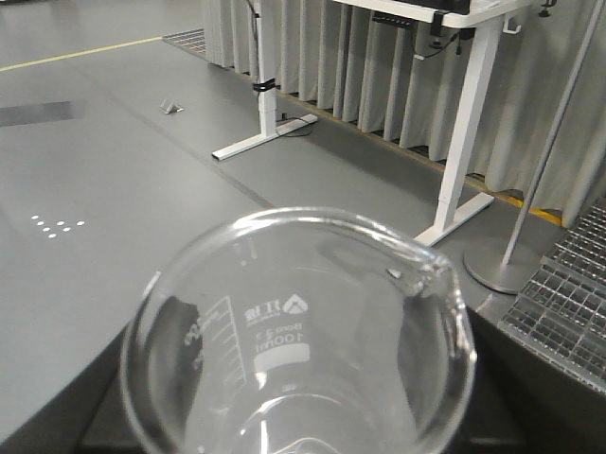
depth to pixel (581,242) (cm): 146
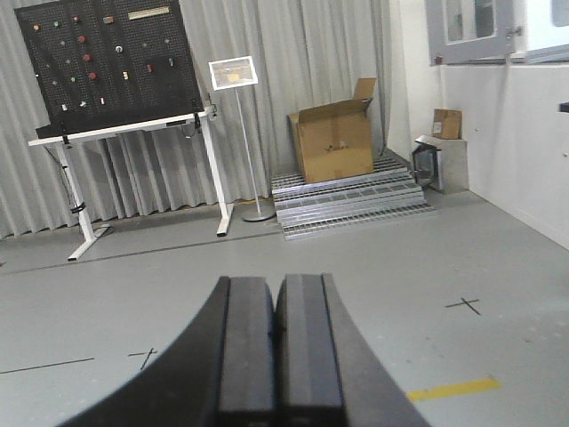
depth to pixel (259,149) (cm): 354
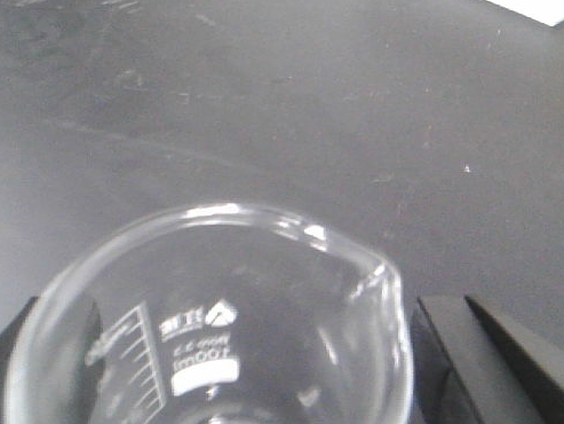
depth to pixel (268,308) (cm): 14
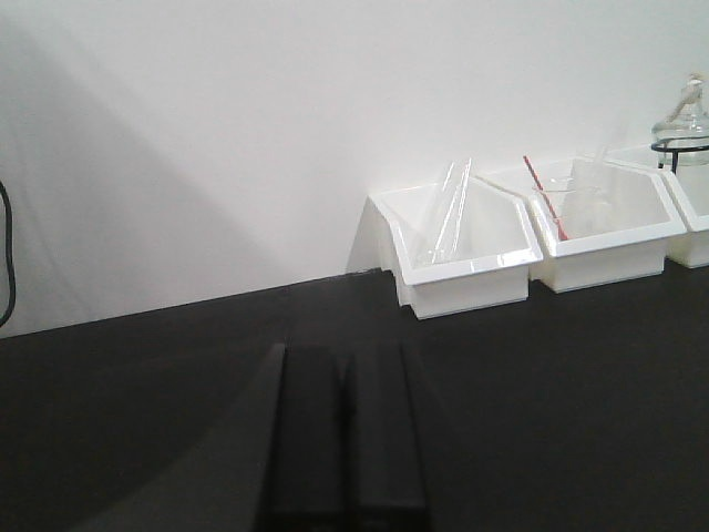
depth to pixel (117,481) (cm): 44
